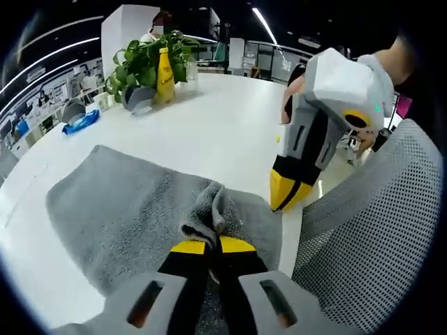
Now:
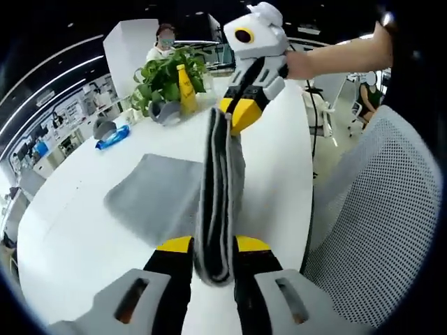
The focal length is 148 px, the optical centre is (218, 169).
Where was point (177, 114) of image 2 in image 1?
[149, 102]
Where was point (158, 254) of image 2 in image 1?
on the gripper
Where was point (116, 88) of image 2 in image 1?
[104, 72]
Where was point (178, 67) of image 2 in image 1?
[161, 50]
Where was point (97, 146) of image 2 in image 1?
[64, 130]
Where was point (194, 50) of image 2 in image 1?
[183, 36]
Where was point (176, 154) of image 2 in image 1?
[133, 148]
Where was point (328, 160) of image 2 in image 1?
hidden
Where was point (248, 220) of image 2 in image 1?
hidden
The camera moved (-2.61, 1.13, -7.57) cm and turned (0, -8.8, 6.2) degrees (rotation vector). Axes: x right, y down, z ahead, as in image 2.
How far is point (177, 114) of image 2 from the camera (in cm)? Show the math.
Match in image 1: (149, 102)
Lens distortion: too large to triangulate
Depth by eye ~ 51.5 cm
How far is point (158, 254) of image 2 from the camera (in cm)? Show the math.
Match in image 1: it moves with the camera, so can't triangulate
Depth by eye ~ 7.8 cm
